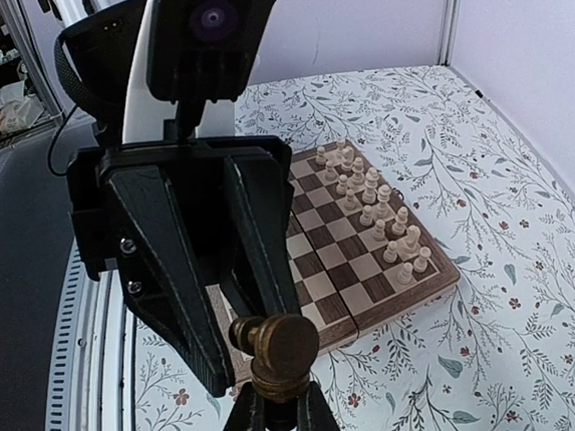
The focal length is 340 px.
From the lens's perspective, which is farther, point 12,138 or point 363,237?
point 12,138

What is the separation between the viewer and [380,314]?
0.347 meters

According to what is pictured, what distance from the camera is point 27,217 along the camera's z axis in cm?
52.7

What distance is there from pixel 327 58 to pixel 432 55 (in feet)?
0.986

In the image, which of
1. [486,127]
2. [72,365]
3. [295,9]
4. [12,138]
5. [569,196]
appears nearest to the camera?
[72,365]

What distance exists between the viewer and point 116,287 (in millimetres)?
421

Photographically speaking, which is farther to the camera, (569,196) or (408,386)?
(569,196)

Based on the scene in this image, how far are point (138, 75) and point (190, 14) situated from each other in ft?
0.149

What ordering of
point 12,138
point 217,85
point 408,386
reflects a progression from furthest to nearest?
point 12,138, point 408,386, point 217,85

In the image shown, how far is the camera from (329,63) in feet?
2.600

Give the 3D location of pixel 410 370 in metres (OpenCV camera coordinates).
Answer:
(0.134, 0.165, 0.326)

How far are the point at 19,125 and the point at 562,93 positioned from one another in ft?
4.312

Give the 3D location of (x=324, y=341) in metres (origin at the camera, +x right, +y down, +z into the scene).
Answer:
(0.039, 0.129, 0.334)

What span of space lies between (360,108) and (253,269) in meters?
0.597

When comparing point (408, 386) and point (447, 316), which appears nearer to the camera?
point (408, 386)

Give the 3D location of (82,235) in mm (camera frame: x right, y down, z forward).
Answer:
(-90, 8, 132)

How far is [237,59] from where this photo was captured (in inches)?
4.13

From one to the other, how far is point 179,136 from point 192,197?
30 mm

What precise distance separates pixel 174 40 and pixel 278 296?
0.084 m

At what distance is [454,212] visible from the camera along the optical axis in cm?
45.8

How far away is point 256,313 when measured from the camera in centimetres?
12.9

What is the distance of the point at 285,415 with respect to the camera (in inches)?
2.83

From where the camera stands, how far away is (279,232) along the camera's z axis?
0.114 meters
